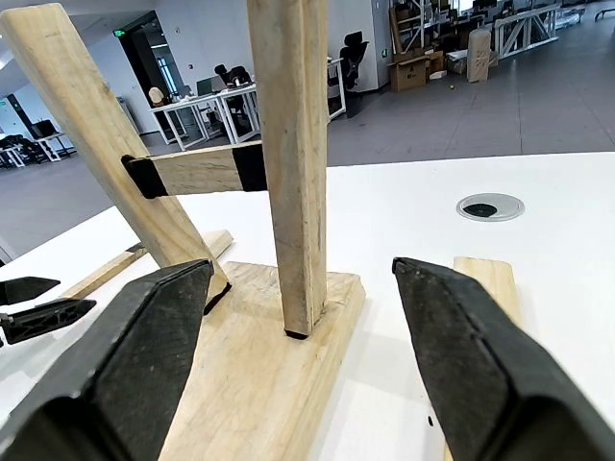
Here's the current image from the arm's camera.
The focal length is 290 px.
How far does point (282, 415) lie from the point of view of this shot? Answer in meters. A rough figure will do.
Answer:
Approximately 0.15 metres
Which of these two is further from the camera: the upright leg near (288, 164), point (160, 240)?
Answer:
Point (160, 240)
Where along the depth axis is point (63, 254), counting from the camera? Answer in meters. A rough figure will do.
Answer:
Approximately 0.49 metres
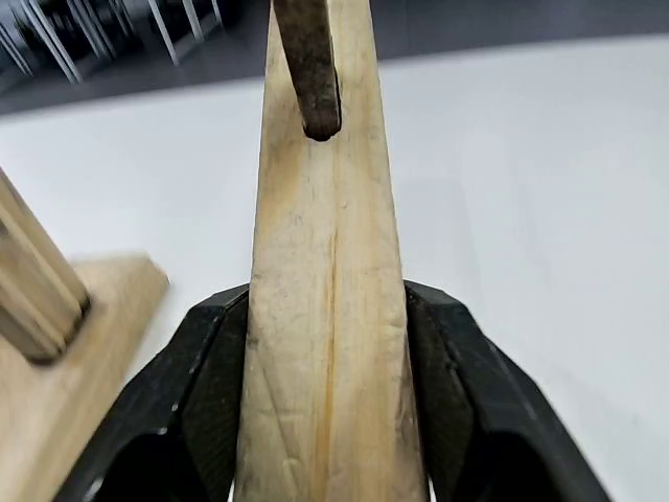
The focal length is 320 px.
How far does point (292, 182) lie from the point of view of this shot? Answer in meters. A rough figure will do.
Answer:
Approximately 0.09 metres
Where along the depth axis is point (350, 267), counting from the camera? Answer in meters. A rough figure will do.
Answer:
Approximately 0.08 metres
